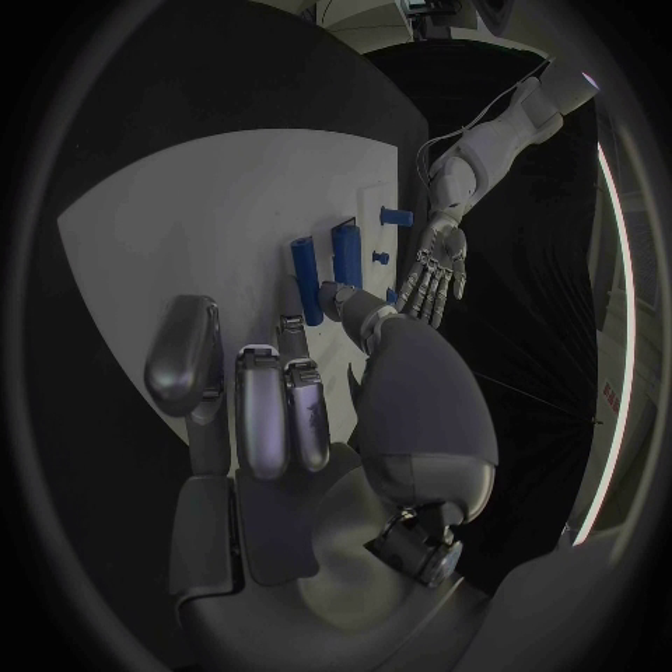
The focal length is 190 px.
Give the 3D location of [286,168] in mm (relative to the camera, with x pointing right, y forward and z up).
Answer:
(-33, 114, 97)

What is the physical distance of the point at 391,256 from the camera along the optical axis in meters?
0.314

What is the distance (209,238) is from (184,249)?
0.60 inches

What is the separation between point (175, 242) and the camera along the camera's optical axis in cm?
7.2

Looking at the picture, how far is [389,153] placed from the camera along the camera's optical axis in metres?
0.237

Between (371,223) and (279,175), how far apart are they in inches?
5.88

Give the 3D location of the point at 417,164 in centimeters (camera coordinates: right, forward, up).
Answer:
(21.9, 37.6, 34.9)

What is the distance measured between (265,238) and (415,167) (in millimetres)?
441

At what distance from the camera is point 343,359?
24.1 cm

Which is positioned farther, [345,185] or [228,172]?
[345,185]

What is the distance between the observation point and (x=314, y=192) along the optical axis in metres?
0.142

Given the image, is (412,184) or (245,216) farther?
(412,184)

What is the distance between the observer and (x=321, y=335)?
190 mm

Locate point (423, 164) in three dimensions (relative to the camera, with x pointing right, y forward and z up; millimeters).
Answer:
(267, 425, 398)

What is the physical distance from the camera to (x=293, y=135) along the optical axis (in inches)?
4.28

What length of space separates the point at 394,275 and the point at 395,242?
5.3 centimetres

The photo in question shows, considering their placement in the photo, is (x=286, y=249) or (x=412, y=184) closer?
(x=286, y=249)

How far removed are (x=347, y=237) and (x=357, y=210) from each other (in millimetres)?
82

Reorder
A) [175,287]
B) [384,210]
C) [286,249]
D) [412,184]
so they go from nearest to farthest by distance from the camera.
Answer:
[175,287] < [286,249] < [384,210] < [412,184]

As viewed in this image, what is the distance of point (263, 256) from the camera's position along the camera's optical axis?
0.395 feet

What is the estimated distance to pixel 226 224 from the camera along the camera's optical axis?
0.303 feet

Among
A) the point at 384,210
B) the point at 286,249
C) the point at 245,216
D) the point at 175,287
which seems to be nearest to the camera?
the point at 175,287
